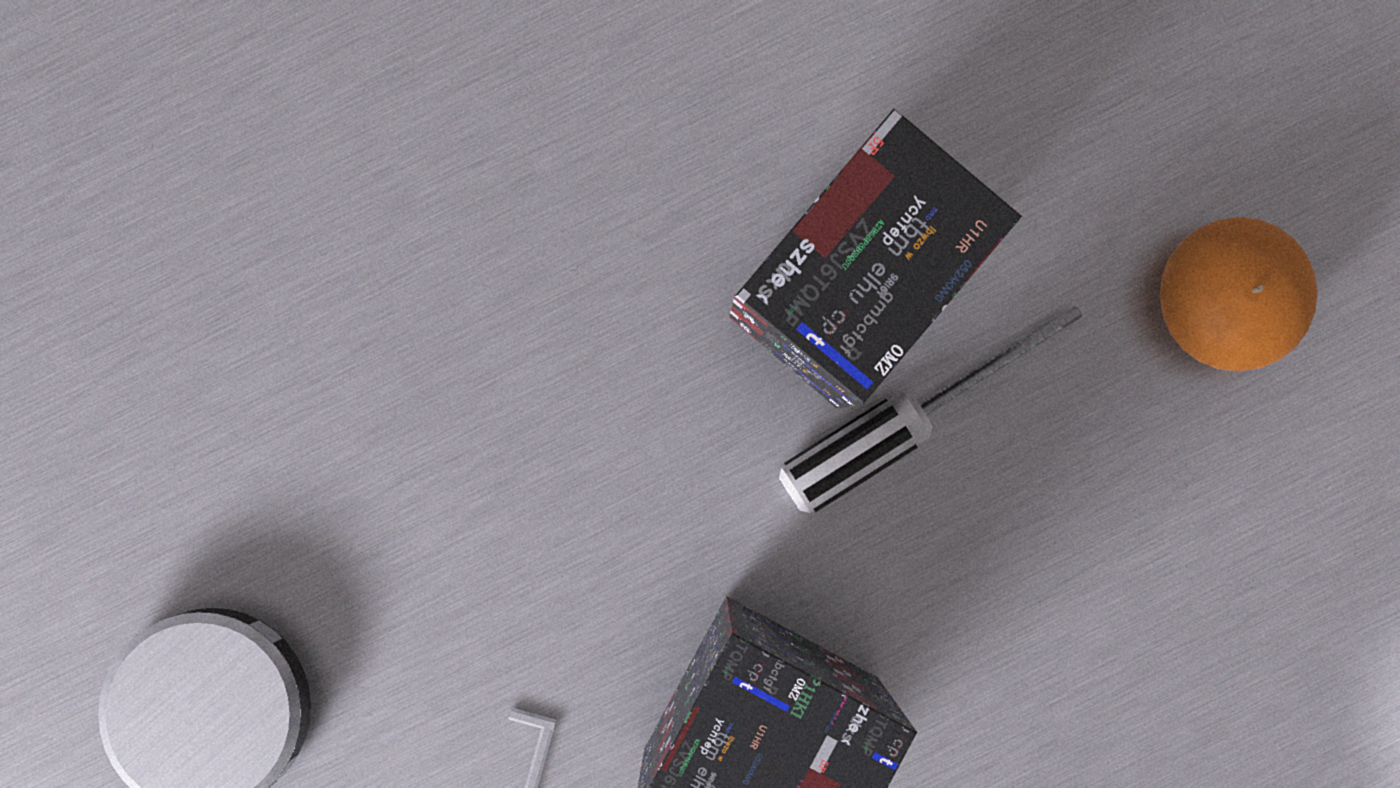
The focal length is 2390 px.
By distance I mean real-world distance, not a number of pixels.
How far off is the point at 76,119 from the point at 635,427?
0.277 m

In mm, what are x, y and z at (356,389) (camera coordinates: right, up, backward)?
(-149, 2, -1036)

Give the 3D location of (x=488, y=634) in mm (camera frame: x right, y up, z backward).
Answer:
(-92, -104, -1034)

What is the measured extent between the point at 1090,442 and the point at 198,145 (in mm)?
408

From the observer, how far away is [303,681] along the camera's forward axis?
1.020 m

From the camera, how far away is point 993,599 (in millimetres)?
1034

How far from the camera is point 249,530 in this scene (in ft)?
3.395

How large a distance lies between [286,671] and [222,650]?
28 mm

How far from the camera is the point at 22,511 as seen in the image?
1035mm

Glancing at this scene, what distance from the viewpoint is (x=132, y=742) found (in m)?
0.999

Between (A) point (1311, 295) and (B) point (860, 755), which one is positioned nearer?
(B) point (860, 755)

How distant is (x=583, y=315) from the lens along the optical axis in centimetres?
103.6

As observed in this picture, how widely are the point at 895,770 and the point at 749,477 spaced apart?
21.8 cm

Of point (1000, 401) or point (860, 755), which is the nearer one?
point (860, 755)

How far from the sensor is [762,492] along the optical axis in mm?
1035

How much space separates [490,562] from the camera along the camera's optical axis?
1035 millimetres
